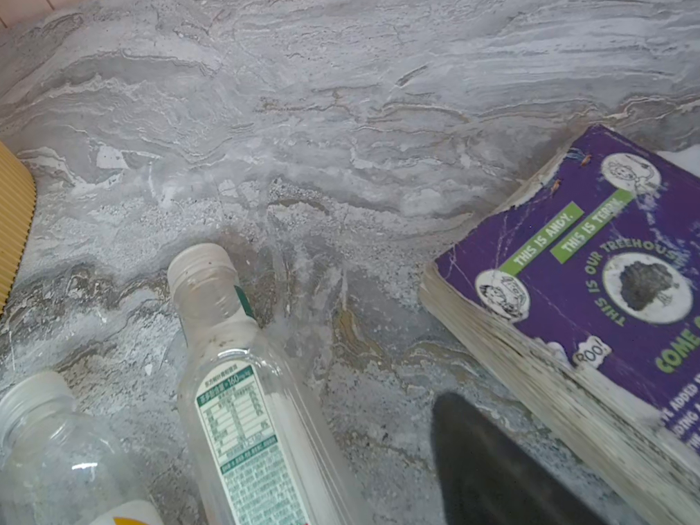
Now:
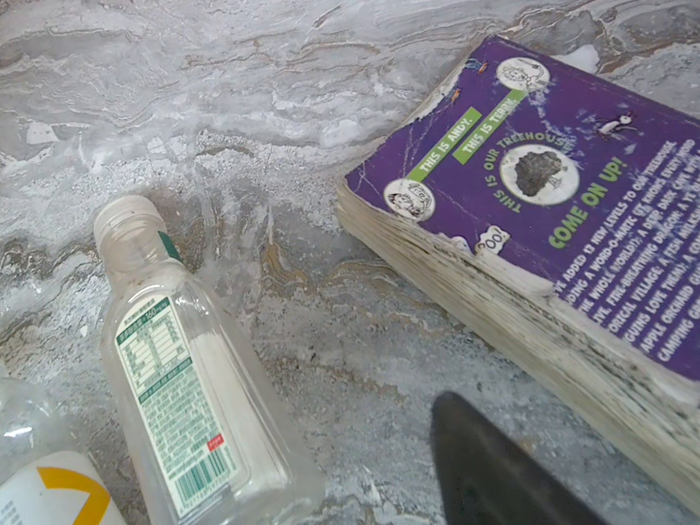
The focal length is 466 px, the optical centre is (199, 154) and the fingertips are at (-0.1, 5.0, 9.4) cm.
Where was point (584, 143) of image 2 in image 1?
[698, 259]
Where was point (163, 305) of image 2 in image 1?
[246, 373]
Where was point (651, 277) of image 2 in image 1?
out of view
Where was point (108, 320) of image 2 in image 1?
[185, 375]
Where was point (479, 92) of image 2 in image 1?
[581, 186]
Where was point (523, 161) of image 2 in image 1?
[629, 270]
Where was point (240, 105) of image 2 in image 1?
[316, 158]
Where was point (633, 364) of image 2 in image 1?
out of view
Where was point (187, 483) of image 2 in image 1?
out of view
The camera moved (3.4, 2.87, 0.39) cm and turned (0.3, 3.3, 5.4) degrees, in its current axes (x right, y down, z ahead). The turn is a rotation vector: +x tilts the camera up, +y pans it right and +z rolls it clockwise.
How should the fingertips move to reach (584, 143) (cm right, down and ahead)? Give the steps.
Match in image 1: (698, 259)
Lens distortion: small, but non-square pixels can throw off triangulation
Depth ≈ 20.9 cm
Right of the camera = (x − centre x) × depth / focal length = (584 − 199) × 20.9 / 466 = 17.3 cm
Down from the camera = (y − centre y) × depth / focal length = (143 − 154) × 20.9 / 466 = -0.5 cm
From the fingertips = (right, down, depth) − fingertips = (17.3, -0.5, 20.9) − (-0.1, 5.0, 9.4) = (17.4, -5.5, 11.5) cm
Between the fingers? no
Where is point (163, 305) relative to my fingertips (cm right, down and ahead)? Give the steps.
Match in image 1: (246, 373)
Lens distortion: small
Corrected for the turn = (246, 373) rotated by (-0.3, -3.3, -5.4) degrees = (240, 371)
Disparity in x = 240 − 163 = 77 px
Pixels from centre = 240 − 199 = 41 px
Depth = (focal length × move right − pixels from centre × move ahead) / disparity = (466 × 3.4 − 41 × 0.39) / 77 = (1584.4 − 15.99) / 77 = 1568.41 / 77 = 20.4 cm
Right of the camera ≈ -1.6 cm
Down from the camera ≈ 6.2 cm
From the fingertips = (right, down, depth) − fingertips = (-1.6, 6.2, 20.4) − (-0.1, 5.0, 9.4) = (-1.5, 1.2, 11.0) cm
Between the fingers? no
